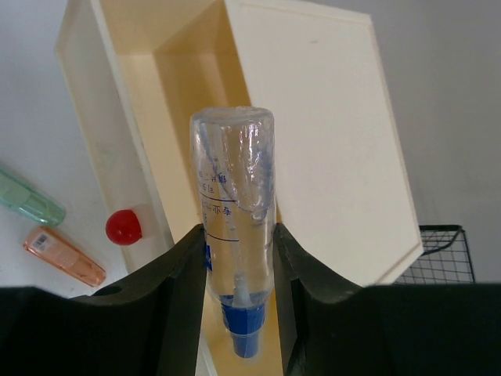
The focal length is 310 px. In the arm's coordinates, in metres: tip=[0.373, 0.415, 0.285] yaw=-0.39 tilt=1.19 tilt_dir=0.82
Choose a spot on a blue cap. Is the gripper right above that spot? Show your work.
Blue cap: pixel (244, 323)
Spot straight below the gripper: (97, 240)
Gap right in the picture ≈ 0.000 m
Gap up in the picture ≈ -0.042 m
Picture right, in the arm's axes = (cos(yaw), sin(yaw)) = (cos(-0.39), sin(-0.39)) = (0.925, -0.380)
Picture up, in the arm's axes = (-sin(yaw), cos(yaw)) = (0.380, 0.925)
Move = gap right * picture right + gap up * picture up = 0.000 * (0.925, -0.380) + (-0.042) * (0.380, 0.925) = (-0.016, -0.039) m
Target = tip + move = (0.373, 0.415) + (-0.016, -0.039) = (0.357, 0.376) m
Length of the move = sqrt((-0.016)^2 + (-0.039)^2) = 0.042 m
Lined up (within 0.02 m)? 0.042 >= 0.02, so no
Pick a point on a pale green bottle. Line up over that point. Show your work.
Pale green bottle: pixel (19, 197)
Spot straight below the gripper: (97, 240)
Gap right in the picture ≈ -0.073 m
Gap up in the picture ≈ 0.038 m
Picture right, in the arm's axes = (cos(yaw), sin(yaw)) = (cos(-0.39), sin(-0.39)) = (0.925, -0.380)
Picture up, in the arm's axes = (-sin(yaw), cos(yaw)) = (0.380, 0.925)
Move = gap right * picture right + gap up * picture up = -0.073 * (0.925, -0.380) + 0.038 * (0.380, 0.925) = (-0.053, 0.063) m
Target = tip + move = (0.373, 0.415) + (-0.053, 0.063) = (0.320, 0.478) m
Length of the move = sqrt((-0.053)^2 + 0.063^2) = 0.082 m
Lined up already (within 0.02 m)? 0.082 >= 0.02, so no
